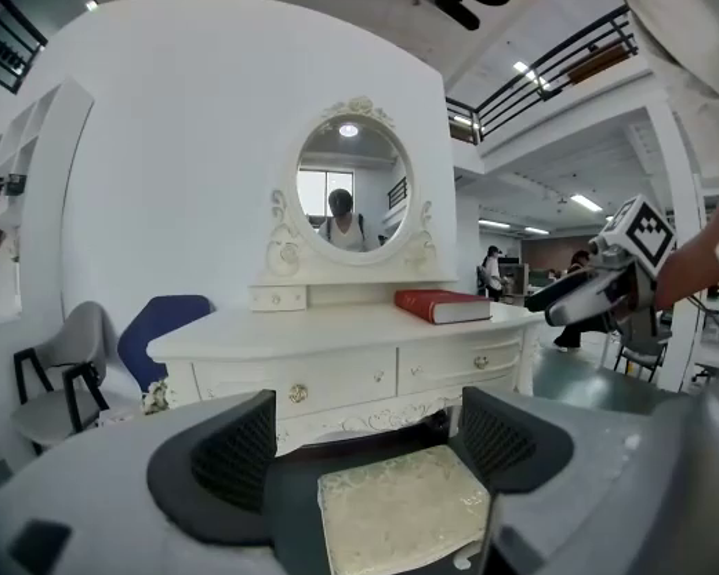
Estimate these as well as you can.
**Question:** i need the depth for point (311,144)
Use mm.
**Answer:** I'd say 706 millimeters.

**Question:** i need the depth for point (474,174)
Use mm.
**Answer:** I'd say 2732 millimeters.

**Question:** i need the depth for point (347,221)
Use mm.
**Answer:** I'd say 779 millimeters.

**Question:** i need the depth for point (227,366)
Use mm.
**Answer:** I'd say 318 millimeters.

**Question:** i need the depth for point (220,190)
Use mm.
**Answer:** I'd say 649 millimeters.

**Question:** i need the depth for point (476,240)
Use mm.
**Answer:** I'd say 4215 millimeters.

